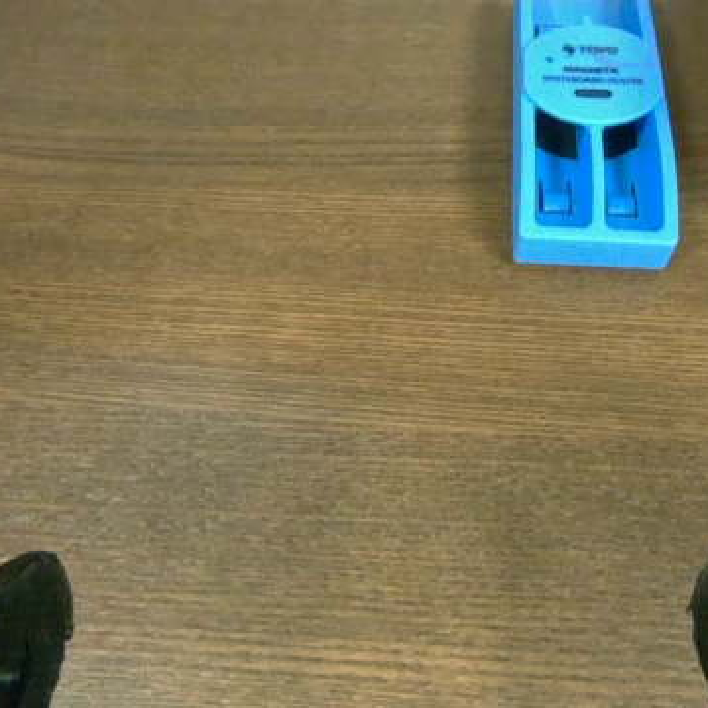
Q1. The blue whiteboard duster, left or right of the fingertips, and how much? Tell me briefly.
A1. Around 72 mm right.

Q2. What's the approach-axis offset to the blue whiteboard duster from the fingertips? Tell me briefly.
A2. Still 159 mm.

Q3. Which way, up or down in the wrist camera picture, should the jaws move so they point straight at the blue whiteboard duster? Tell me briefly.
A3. Up, in the image.

